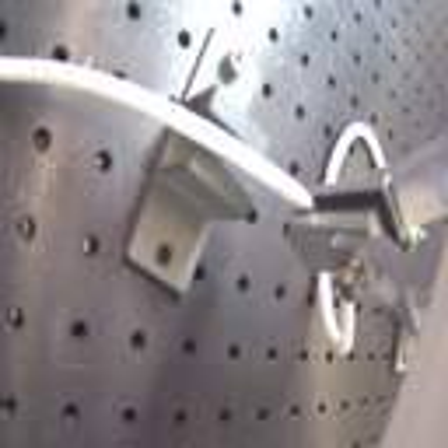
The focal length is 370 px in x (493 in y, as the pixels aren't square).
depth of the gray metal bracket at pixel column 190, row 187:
139 millimetres
